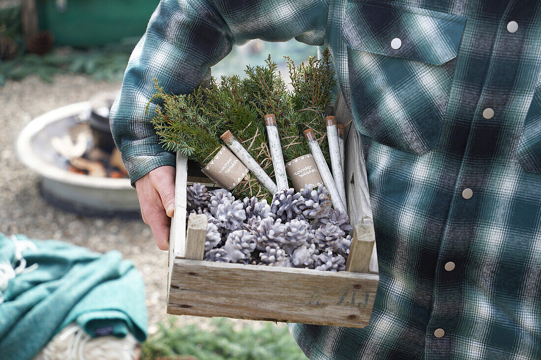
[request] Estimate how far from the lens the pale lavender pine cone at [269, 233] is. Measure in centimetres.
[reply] roughly 103.2cm
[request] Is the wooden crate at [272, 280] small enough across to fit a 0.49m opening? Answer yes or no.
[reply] yes
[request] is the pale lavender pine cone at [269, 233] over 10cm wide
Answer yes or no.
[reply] no
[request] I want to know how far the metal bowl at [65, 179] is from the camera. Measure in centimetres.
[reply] roughly 271.4cm
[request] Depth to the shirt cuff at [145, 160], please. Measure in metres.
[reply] roughly 1.204m
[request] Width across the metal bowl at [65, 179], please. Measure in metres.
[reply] roughly 0.501m
